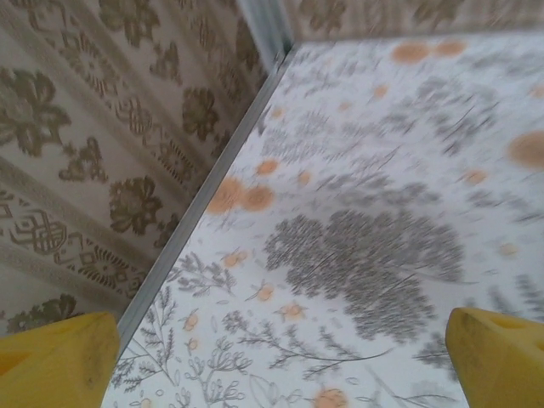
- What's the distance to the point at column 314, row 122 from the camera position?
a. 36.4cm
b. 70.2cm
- a. 36.4cm
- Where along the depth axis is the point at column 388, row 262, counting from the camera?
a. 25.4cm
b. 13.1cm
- a. 25.4cm
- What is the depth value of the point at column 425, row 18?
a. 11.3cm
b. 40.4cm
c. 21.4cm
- b. 40.4cm
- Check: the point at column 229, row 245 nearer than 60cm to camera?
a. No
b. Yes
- b. Yes
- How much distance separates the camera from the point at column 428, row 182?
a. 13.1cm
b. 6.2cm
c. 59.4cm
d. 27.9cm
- d. 27.9cm
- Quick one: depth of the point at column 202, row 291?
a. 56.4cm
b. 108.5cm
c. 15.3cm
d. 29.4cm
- d. 29.4cm
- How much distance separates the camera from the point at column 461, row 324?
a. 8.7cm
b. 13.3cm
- a. 8.7cm
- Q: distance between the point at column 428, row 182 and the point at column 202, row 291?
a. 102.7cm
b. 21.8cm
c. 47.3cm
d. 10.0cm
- b. 21.8cm
